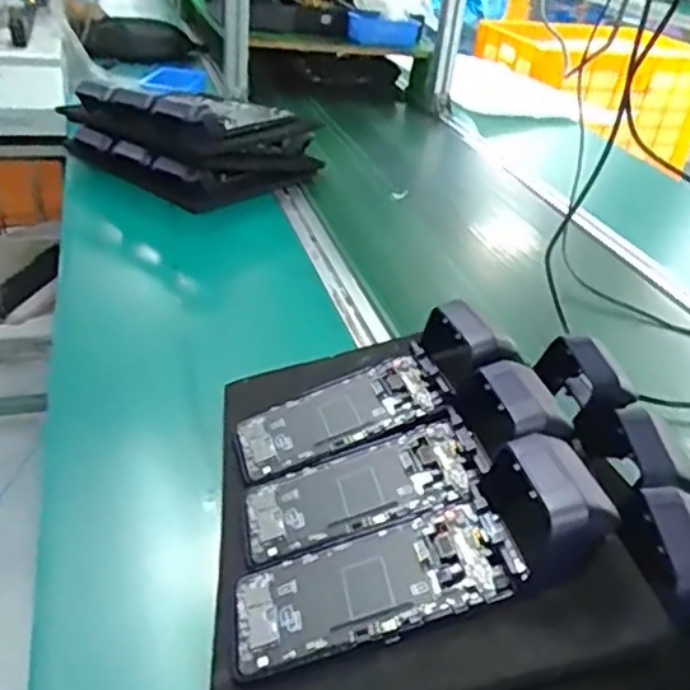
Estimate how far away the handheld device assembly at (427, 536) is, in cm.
42.9
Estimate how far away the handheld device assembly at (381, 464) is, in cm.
50.2
